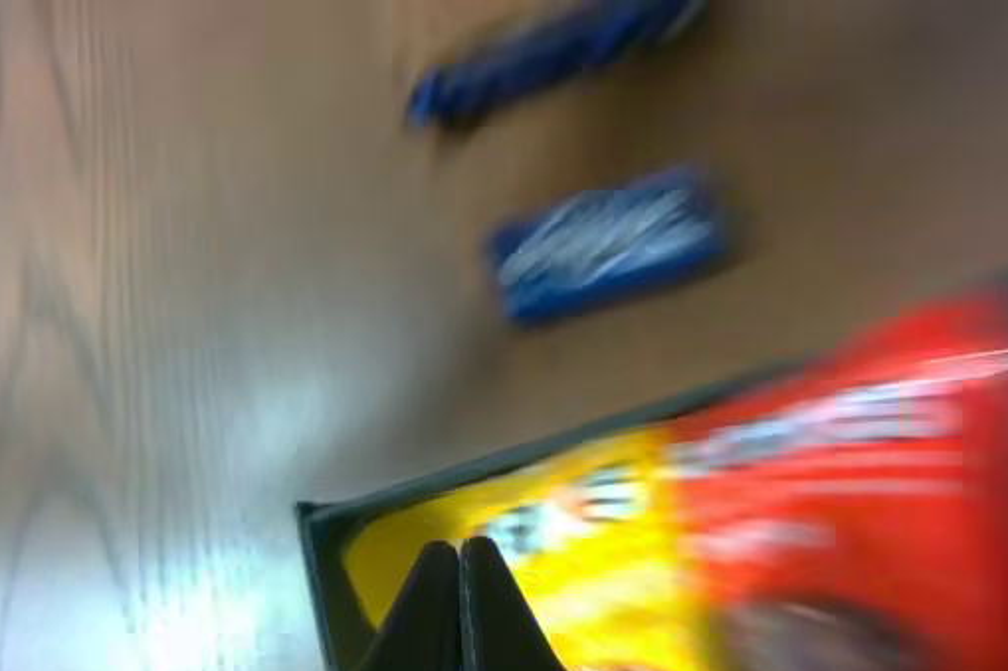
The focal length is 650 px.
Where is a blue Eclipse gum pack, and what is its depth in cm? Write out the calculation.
Location: (628, 238)
Edges: (498, 276), (716, 212)
Span in pixels = √((716 − 498)² + (276 − 212)²) = 227 px
True span ≈ 8.6 cm
Depth = focal length × true span ÷ span in pixels = 650 × 8.6 ÷ 227 = 24.6 cm
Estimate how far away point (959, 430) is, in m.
0.15
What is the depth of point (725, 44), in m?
0.28
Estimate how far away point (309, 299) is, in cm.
29.7
